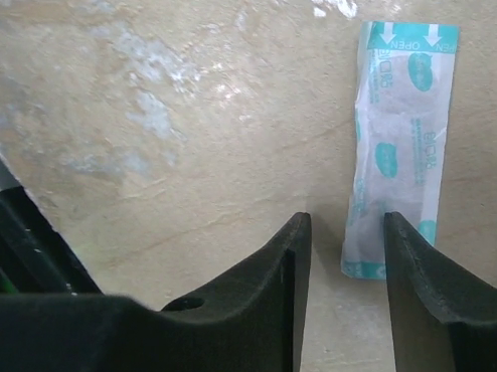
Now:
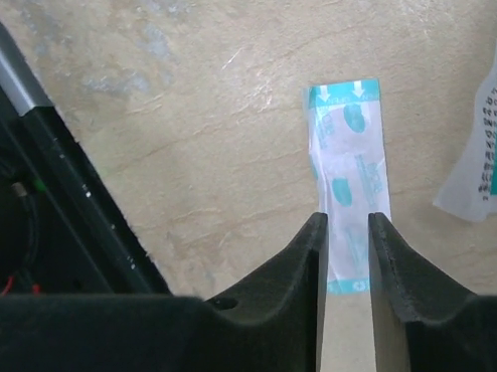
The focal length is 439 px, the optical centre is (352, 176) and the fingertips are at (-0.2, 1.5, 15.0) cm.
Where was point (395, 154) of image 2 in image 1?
[455, 248]
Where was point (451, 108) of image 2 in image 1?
out of view
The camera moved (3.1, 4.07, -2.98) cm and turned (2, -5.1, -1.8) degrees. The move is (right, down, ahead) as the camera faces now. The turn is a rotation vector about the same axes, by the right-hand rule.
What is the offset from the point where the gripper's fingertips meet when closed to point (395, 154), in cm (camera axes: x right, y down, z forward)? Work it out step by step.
Match in image 1: (455, 248)
Lens distortion: small
Without the rotation = (455, 248) rotated by (-2, 5.1, 1.8) degrees = (495, 270)
Parallax in y = 270 − 154 = 116 px
Pixels from centre = 270 − 176 = 94 px
Depth = (focal length × move down − pixels from centre × move ahead) / parallax = (439 × 4.07 − 94 × (-2.98)) / 116 = (1786.73 − (-280.12)) / 116 = 2066.85 / 116 = 17.8 cm
Right of the camera = (x − centre x) × depth / focal length = (395 − 352) × 17.8 / 439 = 1.7 cm
Down from the camera = (y − centre y) × depth / focal length = (154 − 176) × 17.8 / 439 = -0.9 cm
From the fingertips = (right, down, depth) − fingertips = (1.7, -0.9, 17.8) − (-0.2, 1.5, 15.0) = (1.9, -2.4, 2.8) cm
Between the fingers? no
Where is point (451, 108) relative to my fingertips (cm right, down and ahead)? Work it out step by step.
Match in image 1: out of view, so can't triangulate
Depth ≈ 17.1 cm
Right of the camera = (x − centre x) × depth / focal length = (451 − 352) × 17.1 / 439 = 3.9 cm
Down from the camera = (y − centre y) × depth / focal length = (108 − 176) × 17.1 / 439 = -2.6 cm
From the fingertips = (right, down, depth) − fingertips = (3.9, -2.6, 17.1) − (-0.2, 1.5, 15.0) = (4.1, -4.1, 2.1) cm
Between the fingers? no
